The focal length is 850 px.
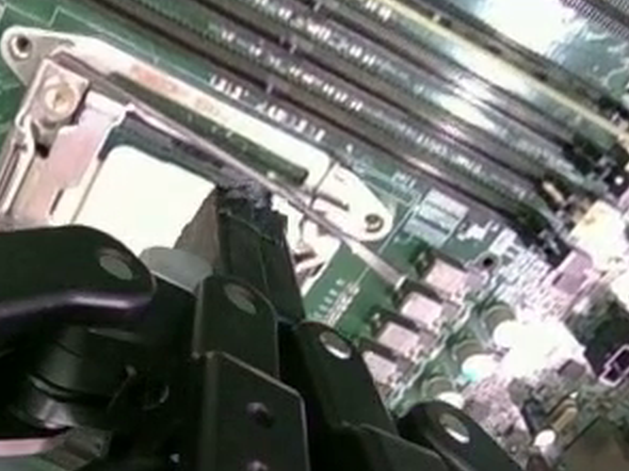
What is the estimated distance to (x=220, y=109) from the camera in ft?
0.642

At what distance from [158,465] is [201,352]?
20mm

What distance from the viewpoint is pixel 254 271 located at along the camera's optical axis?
142mm

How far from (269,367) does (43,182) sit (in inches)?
4.17

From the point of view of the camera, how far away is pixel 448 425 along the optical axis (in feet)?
0.415

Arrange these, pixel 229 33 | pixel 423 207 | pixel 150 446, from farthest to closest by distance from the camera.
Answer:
pixel 423 207, pixel 229 33, pixel 150 446

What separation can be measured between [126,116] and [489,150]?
84mm

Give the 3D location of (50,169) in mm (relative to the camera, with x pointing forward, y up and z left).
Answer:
(192, 16, 62)

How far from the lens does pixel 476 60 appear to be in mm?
198

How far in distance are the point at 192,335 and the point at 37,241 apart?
2.4 cm

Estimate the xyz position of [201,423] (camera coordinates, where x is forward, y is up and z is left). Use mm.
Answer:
(87, -20, 12)

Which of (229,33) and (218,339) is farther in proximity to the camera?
(229,33)

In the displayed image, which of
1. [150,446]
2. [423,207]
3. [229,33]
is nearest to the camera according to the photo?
[150,446]

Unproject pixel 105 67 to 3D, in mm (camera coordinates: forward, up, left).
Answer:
(189, 38, 47)

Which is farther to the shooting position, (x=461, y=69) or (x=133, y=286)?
(x=461, y=69)

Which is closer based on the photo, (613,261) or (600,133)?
(600,133)

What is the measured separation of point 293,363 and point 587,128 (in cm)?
11.2

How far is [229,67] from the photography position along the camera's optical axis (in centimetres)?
19.0

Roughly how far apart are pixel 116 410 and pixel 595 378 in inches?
6.70

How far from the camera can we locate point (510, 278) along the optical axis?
22.7 cm

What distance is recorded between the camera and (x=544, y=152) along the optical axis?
0.208 meters

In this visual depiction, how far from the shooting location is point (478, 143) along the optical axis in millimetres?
207

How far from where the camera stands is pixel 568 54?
0.201m
